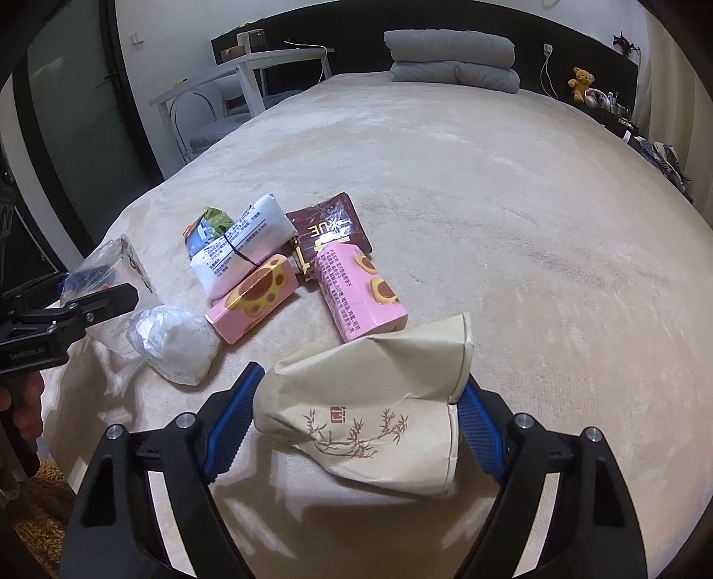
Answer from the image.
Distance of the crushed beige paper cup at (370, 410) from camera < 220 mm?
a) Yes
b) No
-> a
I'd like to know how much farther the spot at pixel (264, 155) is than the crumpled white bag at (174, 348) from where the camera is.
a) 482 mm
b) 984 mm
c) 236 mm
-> c
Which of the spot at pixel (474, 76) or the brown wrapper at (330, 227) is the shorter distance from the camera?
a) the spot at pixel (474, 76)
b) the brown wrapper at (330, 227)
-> b
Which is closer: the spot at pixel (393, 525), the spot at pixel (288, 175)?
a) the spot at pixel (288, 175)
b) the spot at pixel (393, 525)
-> b
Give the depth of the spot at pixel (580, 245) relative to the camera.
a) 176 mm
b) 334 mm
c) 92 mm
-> a
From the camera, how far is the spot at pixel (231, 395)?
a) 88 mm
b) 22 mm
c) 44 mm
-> a
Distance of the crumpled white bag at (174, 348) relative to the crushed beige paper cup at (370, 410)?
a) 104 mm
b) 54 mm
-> a
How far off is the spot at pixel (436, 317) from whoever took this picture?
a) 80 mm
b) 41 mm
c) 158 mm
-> c
